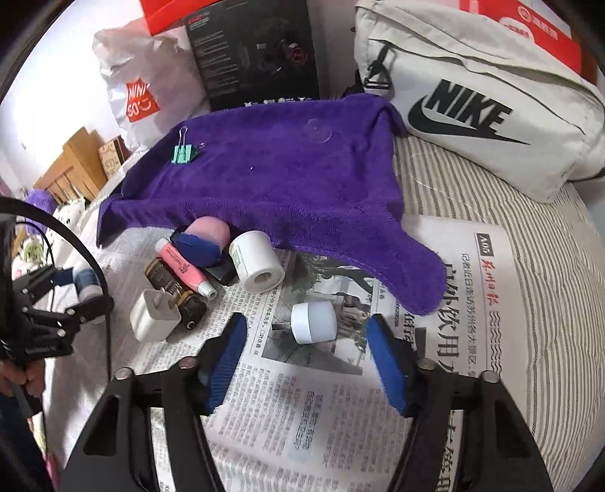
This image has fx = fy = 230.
> Can you tell me whether the spot at pixel (391,312) or the purple towel @ (284,178) is closer to the camera?
the spot at pixel (391,312)
> closer to camera: the spot at pixel (397,191) or the newspaper @ (340,416)?
the newspaper @ (340,416)
> the depth at the small white round plug-in lamp @ (313,317)?
5 in
> Which lies at a shorter distance from the camera: the spot at pixel (254,182) or the spot at pixel (244,330)?
the spot at pixel (244,330)
> Find out if the spot at pixel (281,80) is farther than 7 in from the camera
Write 1 for yes and 0 for no.
1
> Need depth of the spot at pixel (289,269) from the camera.
6 in
